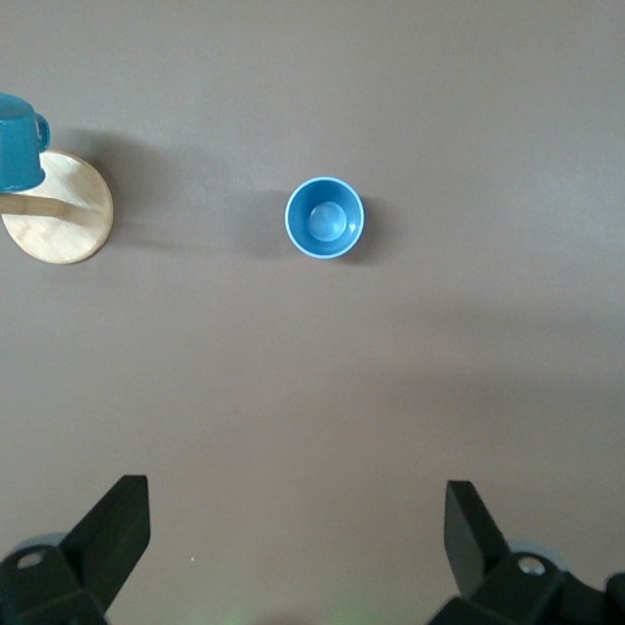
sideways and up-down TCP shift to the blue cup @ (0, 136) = left 28 cm, then up 20 cm
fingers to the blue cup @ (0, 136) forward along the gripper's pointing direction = 29 cm
